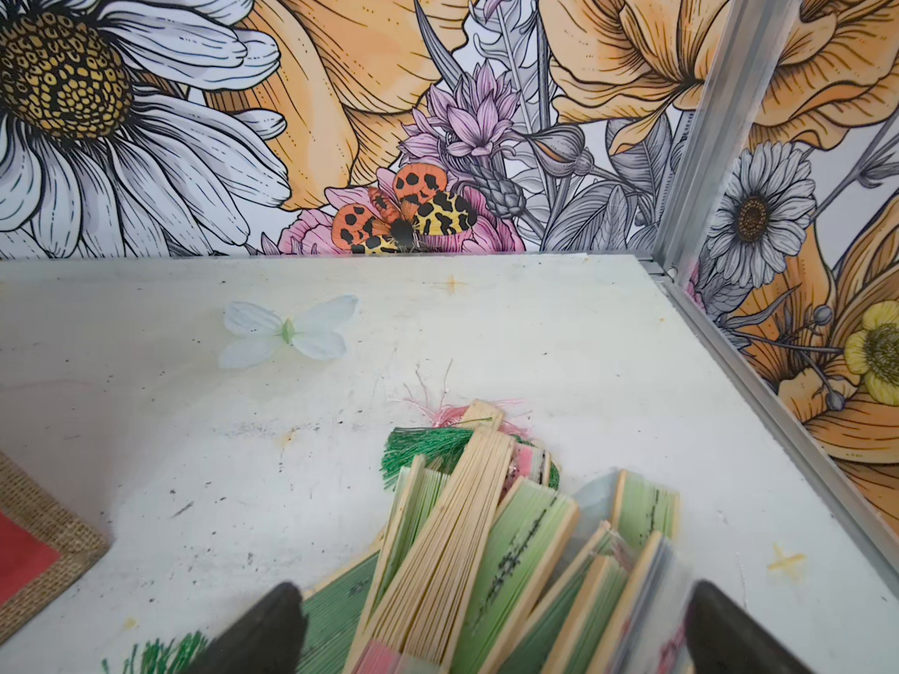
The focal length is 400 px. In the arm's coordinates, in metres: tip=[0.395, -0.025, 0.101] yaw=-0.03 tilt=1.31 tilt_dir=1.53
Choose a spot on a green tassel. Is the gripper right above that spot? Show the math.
Green tassel: at (166, 660)
Going straight down, the gripper lands at: (488, 669)
Gap right in the picture ~ -0.126 m
Gap up in the picture ~ 0.009 m
Picture right, in the arm's axes = (cos(yaw), sin(yaw)) = (cos(-0.03), sin(-0.03)) = (1.000, -0.030)
Picture up, in the arm's axes = (-sin(yaw), cos(yaw)) = (0.030, 1.000)
Move = gap right * picture right + gap up * picture up = -0.126 * (1.000, -0.030) + 0.009 * (0.030, 1.000) = (-0.126, 0.013) m
New position = tip + move = (0.395, -0.025) + (-0.126, 0.013) = (0.269, -0.012) m
Length of the move = sqrt((-0.126)**2 + 0.013**2) = 0.127 m
Lined up (within 0.02 m)? 0.127 >= 0.02, so no
